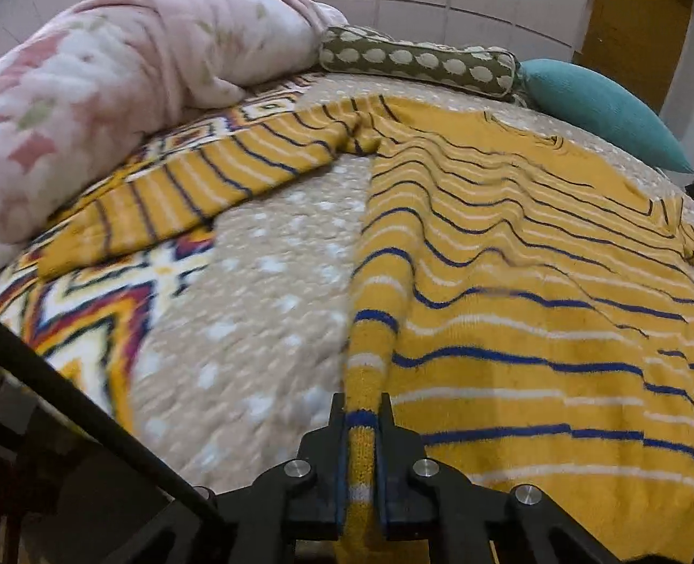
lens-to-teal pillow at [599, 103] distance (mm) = 429
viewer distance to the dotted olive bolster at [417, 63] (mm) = 533
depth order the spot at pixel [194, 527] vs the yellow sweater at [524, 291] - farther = yellow sweater at [524, 291]
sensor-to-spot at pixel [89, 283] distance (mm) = 194
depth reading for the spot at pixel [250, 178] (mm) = 277
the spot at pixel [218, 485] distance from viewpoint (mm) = 119
